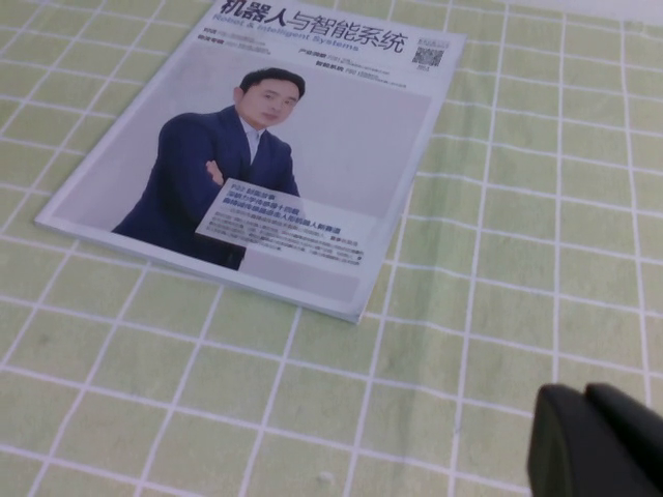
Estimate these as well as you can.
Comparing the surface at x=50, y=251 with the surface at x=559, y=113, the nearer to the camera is the surface at x=50, y=251.
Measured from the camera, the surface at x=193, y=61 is 493 mm away.
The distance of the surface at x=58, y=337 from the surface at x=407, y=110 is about 284 mm.
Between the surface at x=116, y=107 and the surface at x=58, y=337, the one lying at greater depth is the surface at x=116, y=107.
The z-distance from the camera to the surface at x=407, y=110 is 467 mm.
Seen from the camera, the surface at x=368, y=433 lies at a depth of 319 mm.
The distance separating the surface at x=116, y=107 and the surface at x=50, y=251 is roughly 132 mm.
